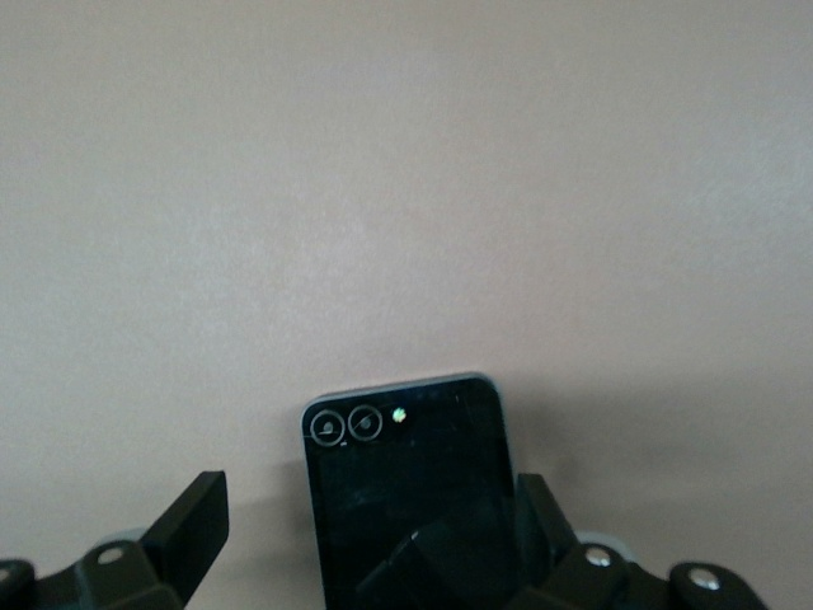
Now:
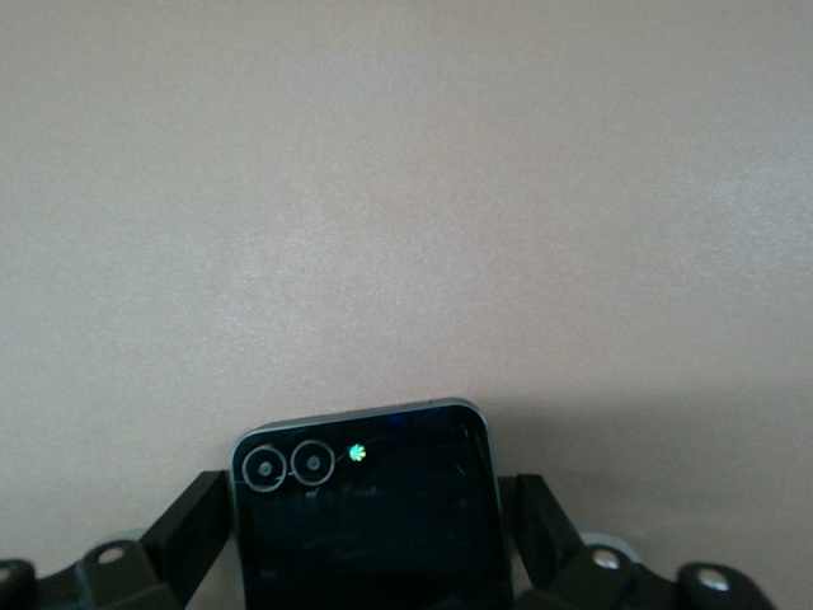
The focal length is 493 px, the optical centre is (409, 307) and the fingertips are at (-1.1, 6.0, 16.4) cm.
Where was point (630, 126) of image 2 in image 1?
[627, 136]
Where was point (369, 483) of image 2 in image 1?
[409, 438]
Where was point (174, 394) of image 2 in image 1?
[248, 372]
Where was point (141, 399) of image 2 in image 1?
[221, 376]
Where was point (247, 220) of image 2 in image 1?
[302, 231]
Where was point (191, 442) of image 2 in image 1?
[263, 410]
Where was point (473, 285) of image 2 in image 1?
[487, 281]
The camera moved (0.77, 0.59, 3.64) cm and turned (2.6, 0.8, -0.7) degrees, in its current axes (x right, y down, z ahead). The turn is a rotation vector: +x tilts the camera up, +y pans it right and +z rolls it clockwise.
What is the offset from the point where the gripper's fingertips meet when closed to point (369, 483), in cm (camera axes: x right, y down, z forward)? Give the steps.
In image 1: (409, 438)
Lens distortion: small
Without the rotation = (409, 438) rotated by (-2.6, -0.8, 0.7) degrees = (400, 462)
Disparity in x = 400 - 369 = 31 px
Pixels from centre = 400 - 409 = -9 px
Depth = (focal length * move right - pixels from centre * move ahead) / disparity = (493 * 0.77 - (-9) * 3.64) / 31 = (379.61 - (-32.76)) / 31 = 412.37 / 31 = 13.3 cm
Right of the camera = (x - centre x) * depth / focal length = (369 - 409) * 13.3 / 493 = -1.1 cm
Down from the camera = (y - centre y) * depth / focal length = (483 - 307) * 13.3 / 493 = 4.7 cm
From the fingertips = (right, down, depth) - fingertips = (-1.1, 4.7, 13.3) - (-1.1, 6.0, 16.4) = (0.0, -1.3, -3.1) cm
Between the fingers? maybe
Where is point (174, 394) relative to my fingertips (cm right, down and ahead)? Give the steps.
In image 1: (248, 372)
Lens distortion: small
Without the rotation = (248, 372) rotated by (-2.6, -0.8, 0.7) degrees = (238, 393)
Disparity in x = 238 - 174 = 64 px
Pixels from centre = 238 - 409 = -171 px
Depth = (focal length * move right - pixels from centre * move ahead) / disparity = (493 * 0.77 - (-171) * 3.64) / 64 = (379.61 - (-622.44)) / 64 = 1002.05 / 64 = 15.7 cm
Right of the camera = (x - centre x) * depth / focal length = (174 - 409) * 15.7 / 493 = -7.5 cm
Down from the camera = (y - centre y) * depth / focal length = (394 - 307) * 15.7 / 493 = 2.8 cm
From the fingertips = (right, down, depth) - fingertips = (-7.5, 2.8, 15.7) - (-1.1, 6.0, 16.4) = (-6.4, -3.2, -0.7) cm
Between the fingers? no
